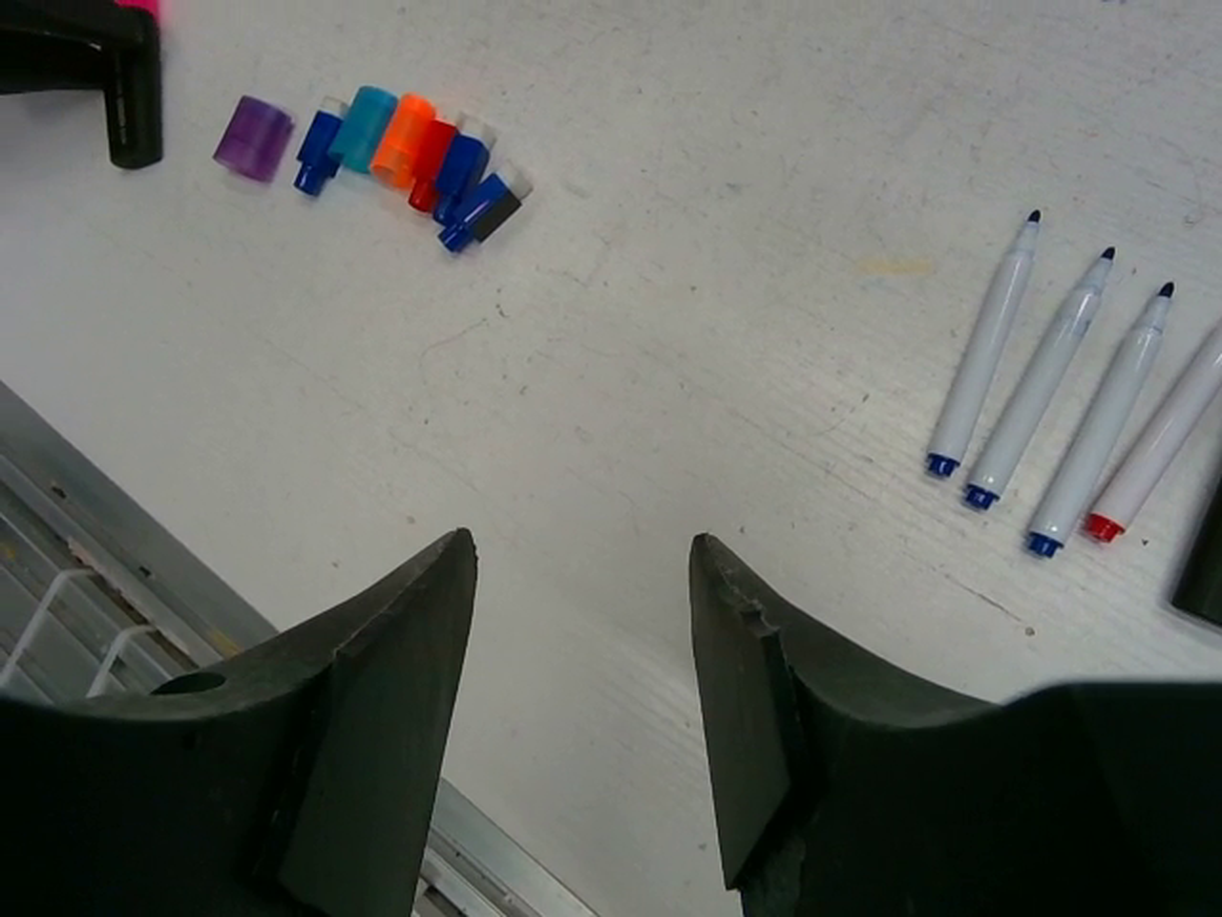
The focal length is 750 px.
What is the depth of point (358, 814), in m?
0.085
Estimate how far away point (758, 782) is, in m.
0.082
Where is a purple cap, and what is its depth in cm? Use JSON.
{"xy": [256, 134], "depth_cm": 31.8}
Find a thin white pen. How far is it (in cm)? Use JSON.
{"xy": [1028, 402], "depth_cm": 22.2}
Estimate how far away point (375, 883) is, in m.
0.091
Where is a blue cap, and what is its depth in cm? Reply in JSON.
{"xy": [978, 497], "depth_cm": 22.3}
